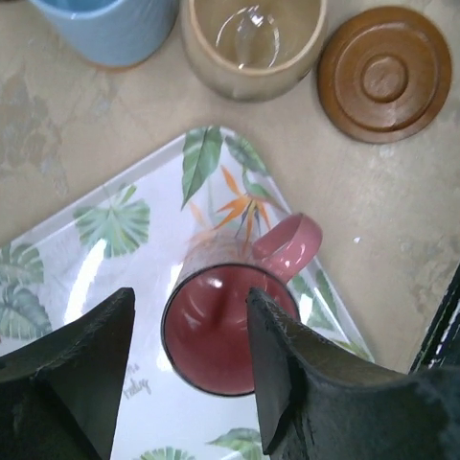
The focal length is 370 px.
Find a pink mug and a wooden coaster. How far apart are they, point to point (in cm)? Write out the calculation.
Pink mug: pixel (204, 334), depth: about 30.9 cm
Wooden coaster: pixel (383, 79), depth: about 31.2 cm
Offset across the image: about 26.2 cm
Depth offset = 31.2 - 30.9 = 0.3 cm
Straight-line distance = sqrt(offset across the image^2 + depth offset^2) = sqrt(26.2^2 + 0.3^2) = 26.2 cm
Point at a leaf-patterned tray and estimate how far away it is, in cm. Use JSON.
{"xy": [127, 234], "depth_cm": 34.2}
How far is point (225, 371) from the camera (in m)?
0.25
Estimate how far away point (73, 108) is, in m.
0.33
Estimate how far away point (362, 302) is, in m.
0.35
